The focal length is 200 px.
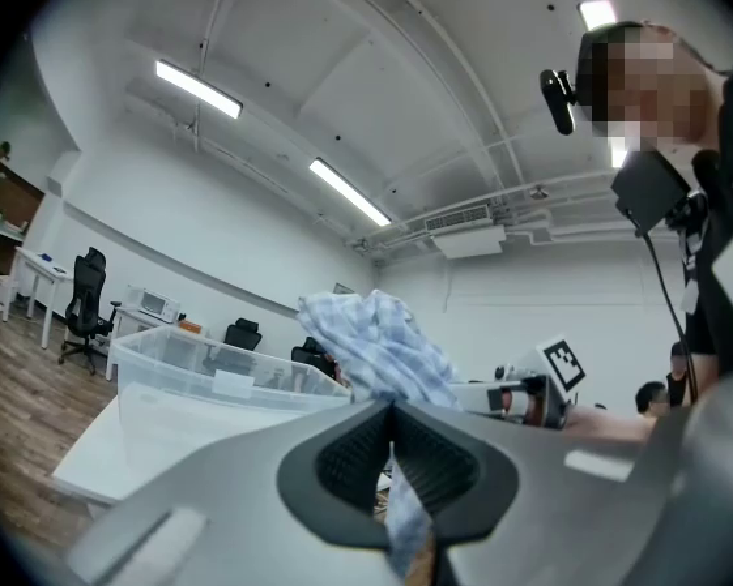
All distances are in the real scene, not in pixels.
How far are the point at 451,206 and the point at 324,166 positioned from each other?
147.0 cm

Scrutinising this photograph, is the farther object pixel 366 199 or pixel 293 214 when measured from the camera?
pixel 293 214

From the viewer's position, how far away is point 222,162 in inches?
96.83

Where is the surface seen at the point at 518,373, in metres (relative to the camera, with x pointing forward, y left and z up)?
(0.178, -0.173, -0.093)

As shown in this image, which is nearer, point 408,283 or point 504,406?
point 504,406

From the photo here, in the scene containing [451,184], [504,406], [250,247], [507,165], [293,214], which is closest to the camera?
[504,406]

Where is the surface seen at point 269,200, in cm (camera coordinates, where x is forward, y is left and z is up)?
(298.2, 161.0, 152.9)

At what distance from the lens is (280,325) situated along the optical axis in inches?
122.48

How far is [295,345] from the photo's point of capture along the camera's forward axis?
3.237m

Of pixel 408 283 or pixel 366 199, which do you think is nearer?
pixel 366 199

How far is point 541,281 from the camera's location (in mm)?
1973

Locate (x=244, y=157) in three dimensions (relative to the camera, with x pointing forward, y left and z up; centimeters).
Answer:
(232.3, 176.8, 193.9)

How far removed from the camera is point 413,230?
10.503ft

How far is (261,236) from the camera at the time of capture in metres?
2.934

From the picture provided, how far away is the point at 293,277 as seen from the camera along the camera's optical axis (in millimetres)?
3241

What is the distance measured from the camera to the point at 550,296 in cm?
183.0

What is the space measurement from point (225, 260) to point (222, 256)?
0.227 ft

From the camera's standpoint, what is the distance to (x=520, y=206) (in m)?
1.937

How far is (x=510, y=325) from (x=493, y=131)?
2.247 metres

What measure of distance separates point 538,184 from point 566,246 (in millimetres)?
1280

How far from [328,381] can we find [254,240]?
2.934m

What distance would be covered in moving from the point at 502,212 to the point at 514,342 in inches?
64.64

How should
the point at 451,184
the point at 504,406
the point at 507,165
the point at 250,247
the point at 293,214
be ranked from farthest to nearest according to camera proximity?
the point at 293,214 > the point at 250,247 > the point at 451,184 > the point at 507,165 > the point at 504,406
